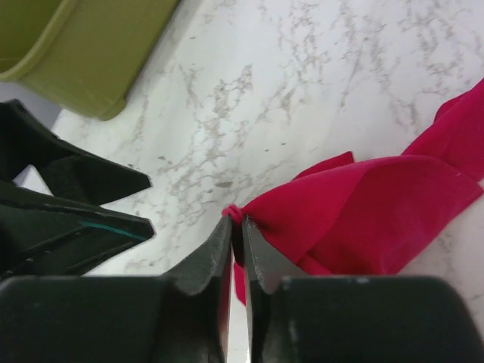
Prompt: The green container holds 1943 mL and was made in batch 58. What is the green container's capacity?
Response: 1943 mL

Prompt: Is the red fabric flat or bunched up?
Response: Bunched and partly folded

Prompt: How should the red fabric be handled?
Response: Pinch gently, avoid snagging

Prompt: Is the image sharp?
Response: No, it is rather soft and slightly blurry.

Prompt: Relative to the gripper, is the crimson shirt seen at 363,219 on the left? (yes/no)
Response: no

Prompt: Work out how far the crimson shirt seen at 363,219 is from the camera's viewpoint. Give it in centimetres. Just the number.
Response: 25.8

